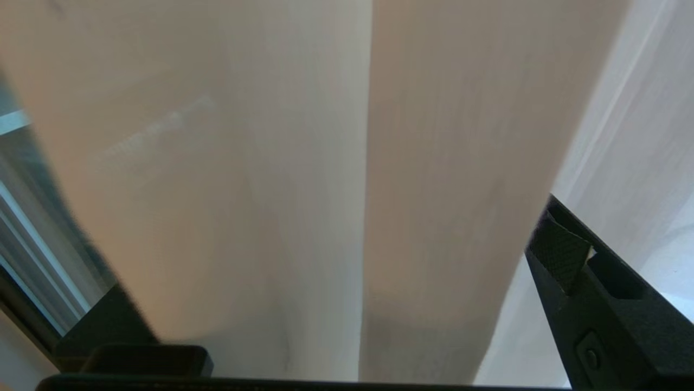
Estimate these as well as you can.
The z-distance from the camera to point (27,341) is 81.6 centimeters.
